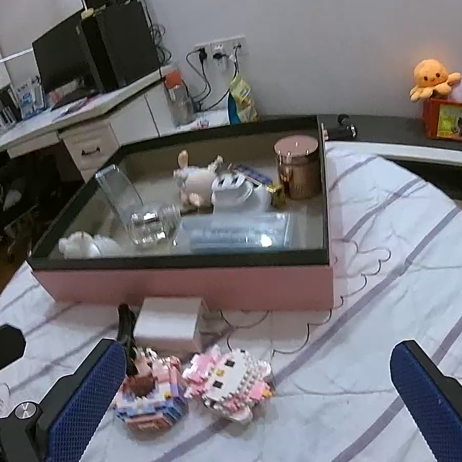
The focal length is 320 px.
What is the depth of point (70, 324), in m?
0.258
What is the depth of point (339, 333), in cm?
20.8
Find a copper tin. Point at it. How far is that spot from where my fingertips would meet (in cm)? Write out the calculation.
Where the fingertips would meet: pixel (258, 341), depth ~ 12.9 cm
Copper tin: pixel (299, 165), depth ~ 29.5 cm
Ahead = object depth - fingertip depth = 29.5 - 12.9 = 16.6 cm
Right of the fingertips ~ 4.1 cm
Down from the fingertips ~ -12.1 cm
Distance = sqrt(ahead**2 + right**2 + down**2) = sqrt(16.6**2 + 4.1**2 + (-12.1)**2) = 20.9 cm
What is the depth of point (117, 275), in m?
0.232
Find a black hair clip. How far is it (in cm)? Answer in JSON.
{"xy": [128, 333], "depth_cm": 22.5}
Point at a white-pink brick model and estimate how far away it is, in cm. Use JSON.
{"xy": [231, 381], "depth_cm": 17.6}
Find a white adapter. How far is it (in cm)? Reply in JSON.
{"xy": [168, 322], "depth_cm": 22.1}
